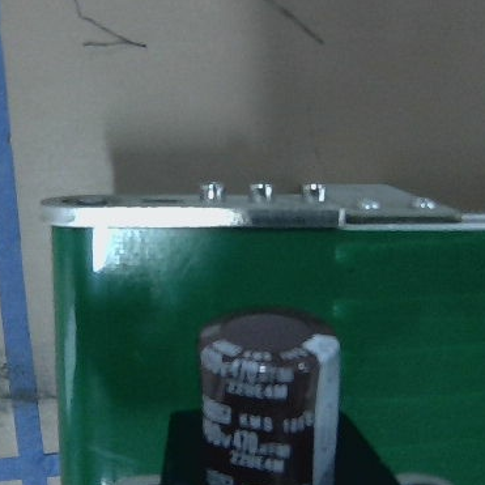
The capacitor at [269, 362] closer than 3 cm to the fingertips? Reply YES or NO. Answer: NO
